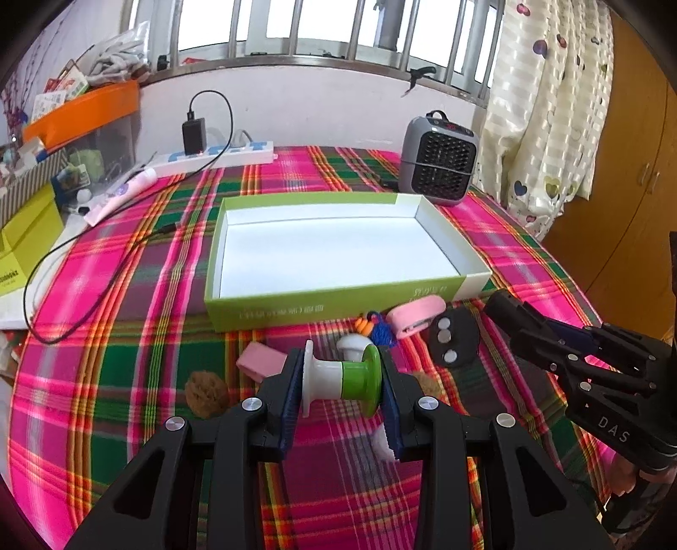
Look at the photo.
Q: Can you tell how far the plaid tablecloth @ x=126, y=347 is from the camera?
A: Approximately 6 in
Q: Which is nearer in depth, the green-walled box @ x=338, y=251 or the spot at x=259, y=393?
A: The spot at x=259, y=393
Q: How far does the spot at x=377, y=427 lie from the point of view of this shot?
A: Approximately 6 in
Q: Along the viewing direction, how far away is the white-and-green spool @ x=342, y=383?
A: Approximately 4 in
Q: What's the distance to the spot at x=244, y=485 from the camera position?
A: Approximately 2 in
